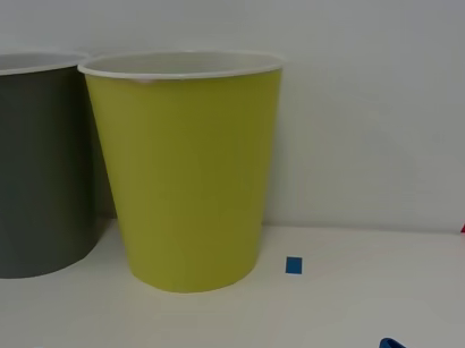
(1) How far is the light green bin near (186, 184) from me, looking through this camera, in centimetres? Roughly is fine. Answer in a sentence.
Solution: The range from the camera to the light green bin near (186, 184) is 42 centimetres.
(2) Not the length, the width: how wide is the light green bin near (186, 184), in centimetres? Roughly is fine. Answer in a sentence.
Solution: The breadth of the light green bin near (186, 184) is about 17 centimetres.
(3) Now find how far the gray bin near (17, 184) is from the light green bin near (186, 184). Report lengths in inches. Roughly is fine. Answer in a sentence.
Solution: Going straight from the light green bin near (186, 184) to the gray bin near (17, 184) covers 7 inches.
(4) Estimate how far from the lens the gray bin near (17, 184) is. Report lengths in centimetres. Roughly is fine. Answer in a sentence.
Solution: The camera is separated from the gray bin near (17, 184) by 45 centimetres.
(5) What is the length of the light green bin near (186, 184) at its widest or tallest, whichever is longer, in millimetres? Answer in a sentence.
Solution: A ruler laid along the light green bin near (186, 184) would read about 286 millimetres.
